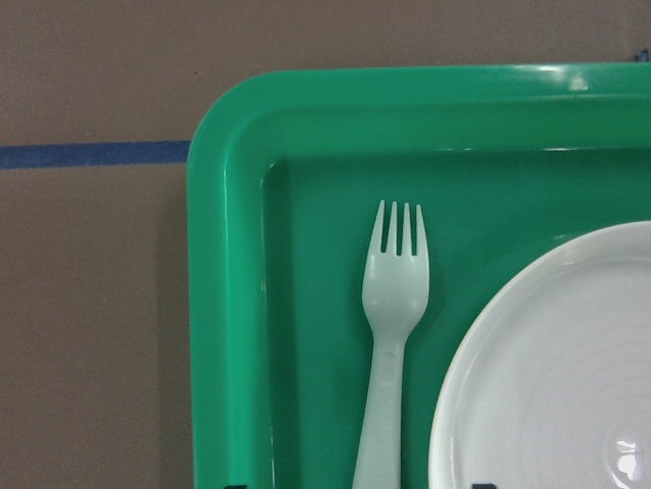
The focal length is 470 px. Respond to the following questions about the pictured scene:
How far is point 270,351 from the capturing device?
0.624ft

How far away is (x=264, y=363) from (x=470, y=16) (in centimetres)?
17.3

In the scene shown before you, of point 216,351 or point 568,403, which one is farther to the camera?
point 568,403

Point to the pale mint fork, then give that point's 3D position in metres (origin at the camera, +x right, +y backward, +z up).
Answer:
(396,307), at (0.028, -0.186, -0.023)

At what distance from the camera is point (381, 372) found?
187 mm

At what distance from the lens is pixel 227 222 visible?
167 mm

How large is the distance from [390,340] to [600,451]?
98 mm

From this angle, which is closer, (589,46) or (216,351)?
(216,351)

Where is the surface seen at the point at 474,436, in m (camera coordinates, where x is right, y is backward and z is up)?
(0.059, -0.188, -0.075)

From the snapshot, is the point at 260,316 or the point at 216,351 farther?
the point at 260,316

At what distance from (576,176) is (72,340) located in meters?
0.221

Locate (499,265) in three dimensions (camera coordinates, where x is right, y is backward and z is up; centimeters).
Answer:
(7.3, -19.9, -0.8)

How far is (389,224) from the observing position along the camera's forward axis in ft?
0.644

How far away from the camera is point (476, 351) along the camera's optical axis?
0.184 m

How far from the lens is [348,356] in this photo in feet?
0.634

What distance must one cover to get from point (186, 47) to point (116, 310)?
0.377 feet

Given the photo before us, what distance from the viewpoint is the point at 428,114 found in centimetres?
17.8

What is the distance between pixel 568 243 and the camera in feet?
0.593
